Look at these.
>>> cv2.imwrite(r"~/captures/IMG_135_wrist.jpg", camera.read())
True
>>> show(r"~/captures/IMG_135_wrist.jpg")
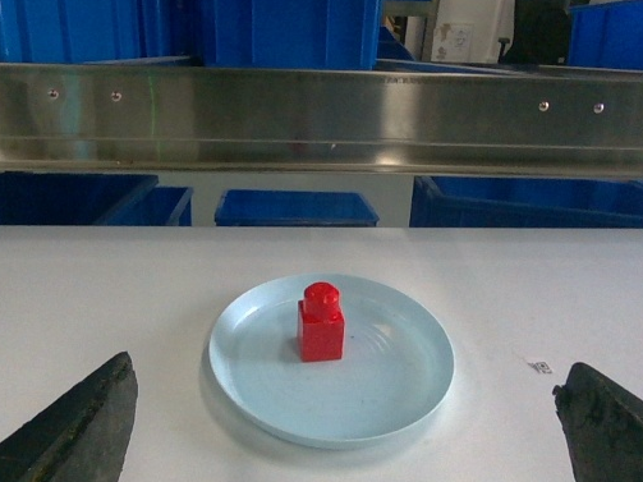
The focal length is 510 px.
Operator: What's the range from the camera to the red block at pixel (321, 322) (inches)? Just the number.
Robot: 14.6
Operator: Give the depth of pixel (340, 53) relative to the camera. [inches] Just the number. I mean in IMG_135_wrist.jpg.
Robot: 38.0
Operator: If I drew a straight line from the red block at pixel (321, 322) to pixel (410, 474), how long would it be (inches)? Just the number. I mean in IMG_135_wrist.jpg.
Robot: 4.6
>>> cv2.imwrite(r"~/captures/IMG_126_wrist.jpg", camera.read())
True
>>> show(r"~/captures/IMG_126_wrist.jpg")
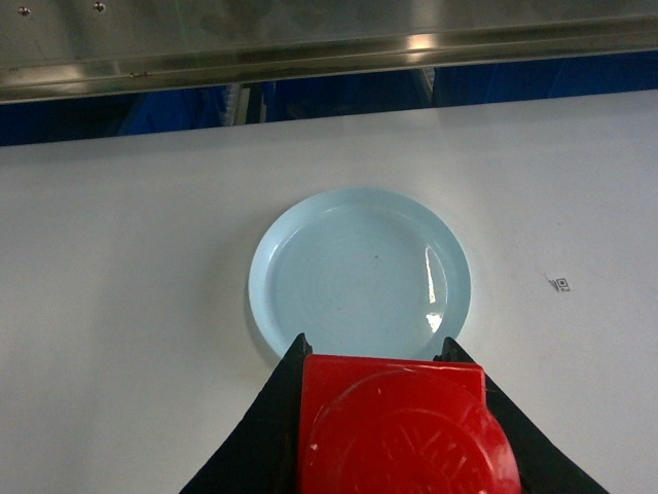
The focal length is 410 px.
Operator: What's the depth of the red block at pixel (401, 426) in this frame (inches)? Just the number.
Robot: 2.5
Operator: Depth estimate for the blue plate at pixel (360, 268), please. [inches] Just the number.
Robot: 14.3
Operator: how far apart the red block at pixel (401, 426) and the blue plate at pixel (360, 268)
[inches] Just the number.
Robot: 11.8
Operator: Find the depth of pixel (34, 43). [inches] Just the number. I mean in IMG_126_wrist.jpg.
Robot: 13.0
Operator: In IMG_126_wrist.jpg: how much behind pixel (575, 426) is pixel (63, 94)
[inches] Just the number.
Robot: 2.9
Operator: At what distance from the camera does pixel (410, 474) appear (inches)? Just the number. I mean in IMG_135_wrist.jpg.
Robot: 12.3
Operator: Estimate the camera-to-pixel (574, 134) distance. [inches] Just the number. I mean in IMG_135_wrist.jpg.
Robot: 20.8
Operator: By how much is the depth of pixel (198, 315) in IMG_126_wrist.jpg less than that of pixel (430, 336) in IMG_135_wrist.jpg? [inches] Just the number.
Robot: 2.5
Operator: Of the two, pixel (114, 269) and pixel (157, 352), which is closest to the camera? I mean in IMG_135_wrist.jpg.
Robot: pixel (157, 352)
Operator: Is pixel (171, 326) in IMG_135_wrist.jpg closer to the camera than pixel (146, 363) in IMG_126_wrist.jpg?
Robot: No.
